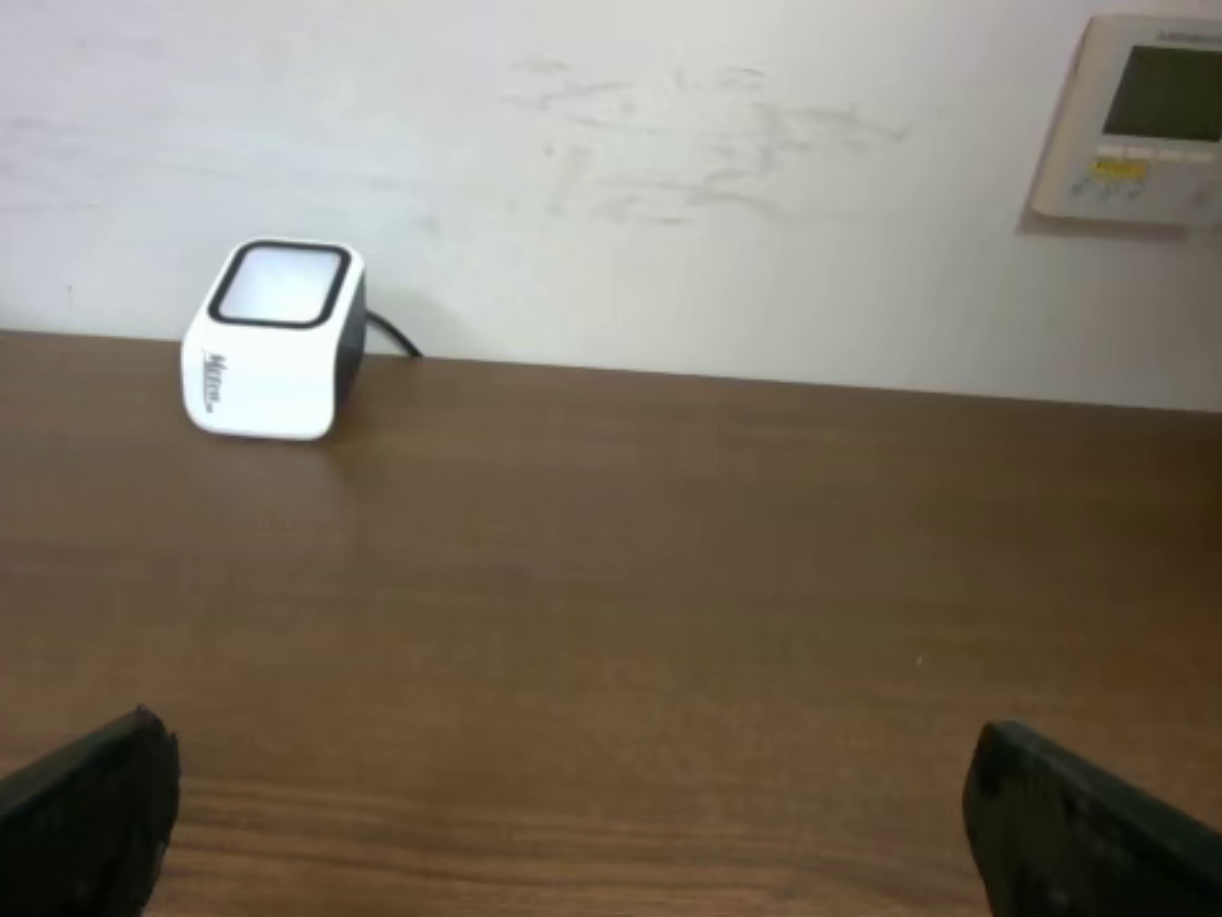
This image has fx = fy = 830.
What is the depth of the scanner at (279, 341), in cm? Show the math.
Physical size ≈ 14.1 cm
Edges: (190, 415), (365, 271)
Size in the image = sqrt((365 - 190)^2 + (415 - 271)^2) = 227 px
Depth = focal length * physical size / size in the image = 830 * 14.1 / 227 = 51.6 cm
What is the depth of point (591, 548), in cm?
42.6
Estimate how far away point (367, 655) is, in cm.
34.7
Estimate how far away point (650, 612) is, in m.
0.386
